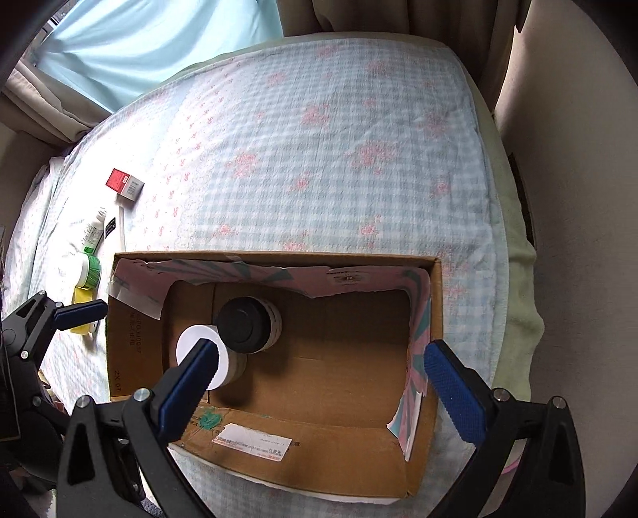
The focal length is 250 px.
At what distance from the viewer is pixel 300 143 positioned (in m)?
0.291

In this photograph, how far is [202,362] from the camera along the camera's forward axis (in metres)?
0.095

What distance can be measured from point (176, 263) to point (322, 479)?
22.0 cm

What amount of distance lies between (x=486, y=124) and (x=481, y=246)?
223 mm

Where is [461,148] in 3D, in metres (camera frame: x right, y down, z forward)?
(0.182, -0.158, 0.245)

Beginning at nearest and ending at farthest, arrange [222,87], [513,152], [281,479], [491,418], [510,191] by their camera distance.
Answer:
[491,418], [281,479], [510,191], [222,87], [513,152]

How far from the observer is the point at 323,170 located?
0.910ft

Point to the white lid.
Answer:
[191, 343]

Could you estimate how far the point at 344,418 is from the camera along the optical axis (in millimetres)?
215

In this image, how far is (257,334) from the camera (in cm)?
20.8

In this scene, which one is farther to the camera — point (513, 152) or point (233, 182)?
point (513, 152)

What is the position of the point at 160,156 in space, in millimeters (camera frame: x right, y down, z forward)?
(-307, -225, 362)

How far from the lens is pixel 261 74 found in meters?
0.349

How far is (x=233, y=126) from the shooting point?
0.329 meters

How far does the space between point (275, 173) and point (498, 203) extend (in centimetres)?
27.9

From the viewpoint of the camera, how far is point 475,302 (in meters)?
0.209

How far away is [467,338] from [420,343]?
0.089 m

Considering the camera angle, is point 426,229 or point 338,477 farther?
point 426,229
